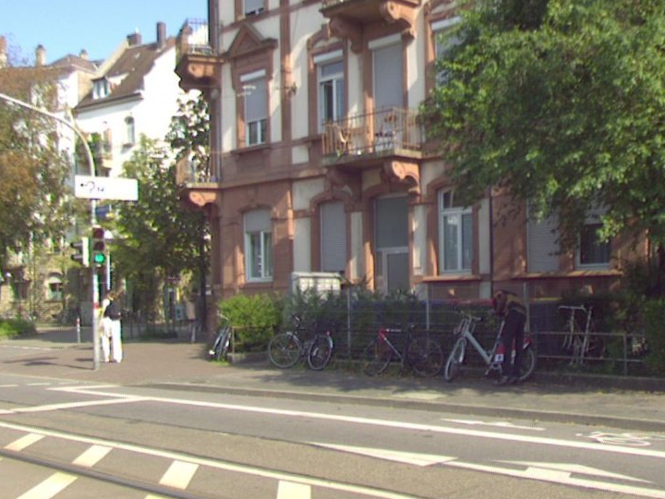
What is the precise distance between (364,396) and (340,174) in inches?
410

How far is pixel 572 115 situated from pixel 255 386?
6.96m

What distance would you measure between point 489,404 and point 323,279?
35.1 ft

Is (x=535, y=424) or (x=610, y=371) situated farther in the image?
(x=610, y=371)

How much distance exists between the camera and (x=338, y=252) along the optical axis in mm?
24115

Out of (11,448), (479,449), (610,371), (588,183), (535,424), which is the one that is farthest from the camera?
(610,371)

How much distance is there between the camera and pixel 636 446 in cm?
872

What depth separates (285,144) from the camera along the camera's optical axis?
25.2 m

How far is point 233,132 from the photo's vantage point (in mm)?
26913

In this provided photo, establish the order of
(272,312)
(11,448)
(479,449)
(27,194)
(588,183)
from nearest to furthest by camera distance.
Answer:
(479,449), (11,448), (588,183), (272,312), (27,194)

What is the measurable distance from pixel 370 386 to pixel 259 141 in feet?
42.1

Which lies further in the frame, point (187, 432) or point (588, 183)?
point (588, 183)

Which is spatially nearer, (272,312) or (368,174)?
(272,312)

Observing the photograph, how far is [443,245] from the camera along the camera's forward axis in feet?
71.3

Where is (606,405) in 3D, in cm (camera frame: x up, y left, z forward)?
(-189, -342, 1134)

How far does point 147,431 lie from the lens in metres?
10.8

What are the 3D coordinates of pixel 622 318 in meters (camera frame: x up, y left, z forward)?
(-1.13, -4.90, 15.42)

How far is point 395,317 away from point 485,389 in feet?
10.5

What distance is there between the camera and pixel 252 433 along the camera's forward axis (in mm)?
10267

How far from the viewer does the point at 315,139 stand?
957 inches

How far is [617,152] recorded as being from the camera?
1137cm

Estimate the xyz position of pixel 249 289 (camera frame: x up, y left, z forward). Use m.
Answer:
(-1.11, 2.34, 26.12)

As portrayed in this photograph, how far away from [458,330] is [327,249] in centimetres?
997
